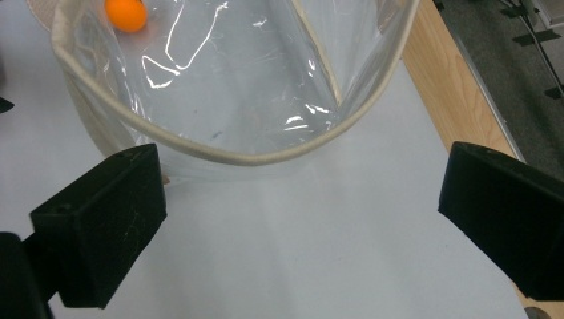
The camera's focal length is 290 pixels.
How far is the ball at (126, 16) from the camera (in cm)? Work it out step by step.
Real size ~ 4.1 cm
Edge pixels: (107, 16), (146, 16)
Size in pixels = 146 - 107 = 39 px
Depth = focal length * real size / size in pixels = 290 * 4.1 / 39 = 30.5 cm
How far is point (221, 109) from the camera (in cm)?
32.7
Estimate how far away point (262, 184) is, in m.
0.313
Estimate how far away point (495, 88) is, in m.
1.151
